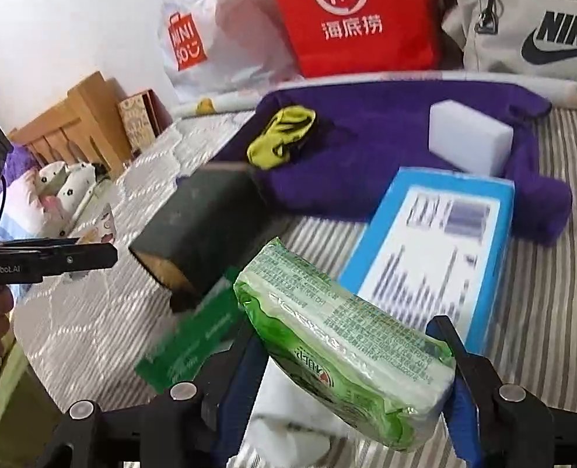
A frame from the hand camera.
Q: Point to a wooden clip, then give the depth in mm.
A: wooden clip not found
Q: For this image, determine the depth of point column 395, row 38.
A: 446 mm
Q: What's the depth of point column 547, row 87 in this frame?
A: 317 mm
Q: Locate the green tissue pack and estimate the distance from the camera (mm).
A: column 341, row 341, 94 mm
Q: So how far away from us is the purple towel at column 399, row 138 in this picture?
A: 375 mm
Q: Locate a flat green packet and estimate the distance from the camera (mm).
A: column 192, row 338, 258 mm
